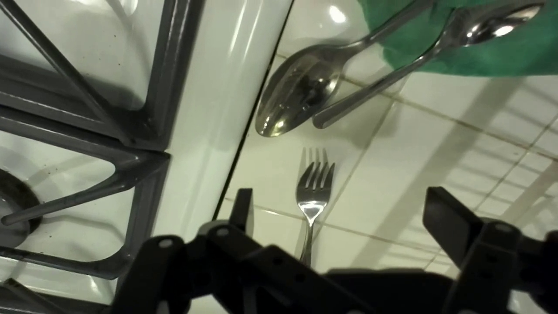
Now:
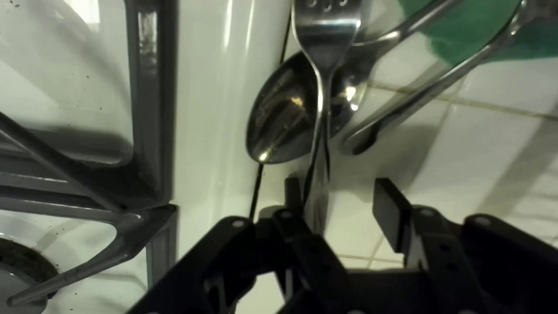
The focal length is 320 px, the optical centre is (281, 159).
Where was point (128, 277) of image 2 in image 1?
[106, 225]
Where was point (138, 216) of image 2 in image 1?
[136, 157]
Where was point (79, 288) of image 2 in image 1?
[56, 230]
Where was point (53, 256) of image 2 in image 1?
[41, 193]
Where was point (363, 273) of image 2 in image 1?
on the gripper
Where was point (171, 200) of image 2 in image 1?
[166, 149]
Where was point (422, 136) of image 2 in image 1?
[370, 122]
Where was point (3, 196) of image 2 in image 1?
[23, 122]
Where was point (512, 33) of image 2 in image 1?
[436, 52]
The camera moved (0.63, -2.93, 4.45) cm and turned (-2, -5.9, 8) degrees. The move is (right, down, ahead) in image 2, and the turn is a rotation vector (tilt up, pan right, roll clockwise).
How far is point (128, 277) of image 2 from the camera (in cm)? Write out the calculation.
In image 1: (106, 225)
Lens distortion: small
With the camera's turn undone = (106, 225) rotated by (2, 5.9, -8) degrees = (157, 231)
Disparity in y = 231 - 277 = -46 px
Pixels from centre = 231 - 159 = 72 px
Depth = (focal length · move down - pixels from centre · move ahead) / disparity = (320 · (-2.93) - 72 · 4.45) / (-46) = (-937.6 - 320.4) / (-46) = -1258 / (-46) = 27.3 cm
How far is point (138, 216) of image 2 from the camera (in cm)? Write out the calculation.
In image 1: (136, 157)
Lens distortion: small
With the camera's turn undone = (136, 157) rotated by (2, 5.9, -8) degrees = (174, 163)
Disparity in y = 163 - 216 = -53 px
Pixels from centre = 163 - 159 = 4 px
Depth = (focal length · move down - pixels from centre · move ahead) / disparity = (320 · (-2.93) - 4 · 4.45) / (-53) = (-937.6 - 17.8) / (-53) = -955.4 / (-53) = 18.0 cm
